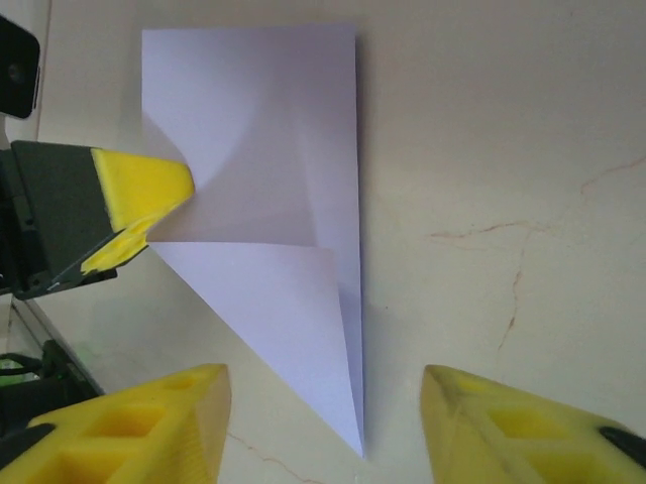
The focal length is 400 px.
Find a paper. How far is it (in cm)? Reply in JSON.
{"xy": [249, 105], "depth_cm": 19.1}
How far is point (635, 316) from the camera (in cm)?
11.7
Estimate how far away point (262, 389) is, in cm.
22.6
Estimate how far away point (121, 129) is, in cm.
37.2
